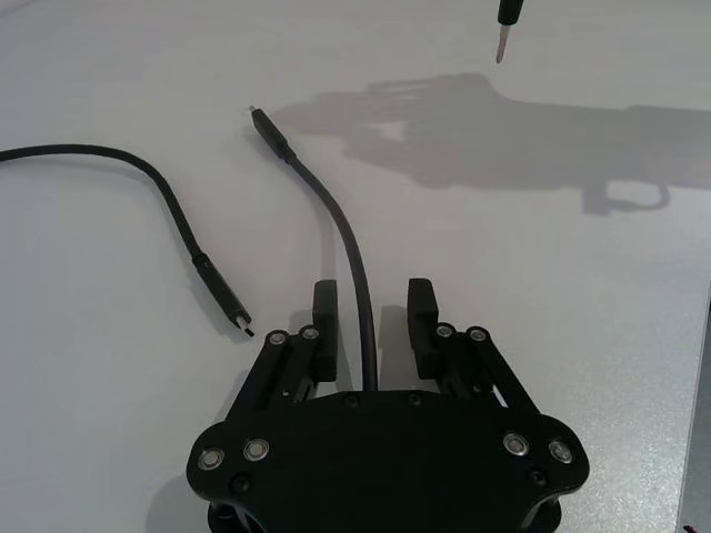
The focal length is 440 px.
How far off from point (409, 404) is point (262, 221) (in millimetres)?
128

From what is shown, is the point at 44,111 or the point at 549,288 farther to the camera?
the point at 44,111

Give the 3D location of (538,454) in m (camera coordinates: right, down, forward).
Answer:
(0.040, 0.041, 0.094)

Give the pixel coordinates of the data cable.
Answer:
(333,211)

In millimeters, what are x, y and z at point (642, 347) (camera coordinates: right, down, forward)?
(110, 30, 165)

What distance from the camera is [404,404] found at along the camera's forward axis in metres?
0.11

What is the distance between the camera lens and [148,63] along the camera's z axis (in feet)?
0.96

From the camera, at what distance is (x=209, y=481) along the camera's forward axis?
0.09 meters

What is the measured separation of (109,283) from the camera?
0.18 meters

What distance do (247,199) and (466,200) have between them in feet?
0.36

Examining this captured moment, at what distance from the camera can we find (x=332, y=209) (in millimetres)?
201

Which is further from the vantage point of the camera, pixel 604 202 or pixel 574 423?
pixel 604 202

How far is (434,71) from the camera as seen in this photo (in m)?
0.30

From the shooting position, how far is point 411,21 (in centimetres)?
35.4

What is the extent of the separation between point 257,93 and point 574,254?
0.694ft

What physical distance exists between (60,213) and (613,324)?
9.60 inches

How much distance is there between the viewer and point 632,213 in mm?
206
